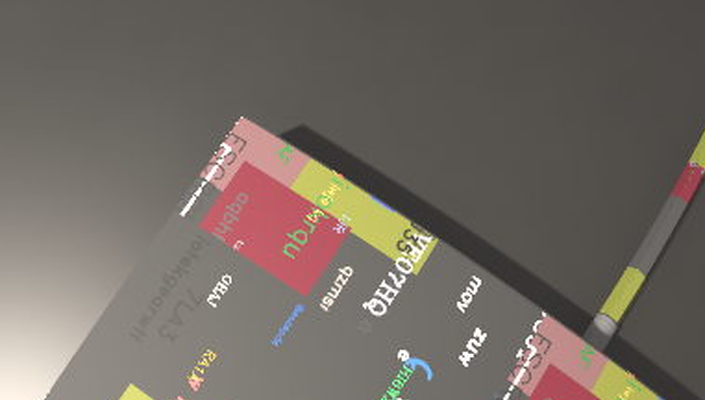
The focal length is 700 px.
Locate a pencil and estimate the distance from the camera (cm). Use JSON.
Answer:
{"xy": [661, 230], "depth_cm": 26.7}

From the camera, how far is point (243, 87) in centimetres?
27.9

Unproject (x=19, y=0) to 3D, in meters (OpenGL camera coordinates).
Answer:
(-0.147, 0.095, -0.285)

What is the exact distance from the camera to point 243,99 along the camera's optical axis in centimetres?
27.8

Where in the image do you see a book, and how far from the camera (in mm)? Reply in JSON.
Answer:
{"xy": [321, 375], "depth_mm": 217}

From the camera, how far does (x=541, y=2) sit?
11.84 inches

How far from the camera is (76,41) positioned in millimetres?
281

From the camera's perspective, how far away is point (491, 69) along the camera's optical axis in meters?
0.289

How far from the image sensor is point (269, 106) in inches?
10.93

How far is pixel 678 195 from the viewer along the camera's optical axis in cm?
27.2

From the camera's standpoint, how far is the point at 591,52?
0.971ft
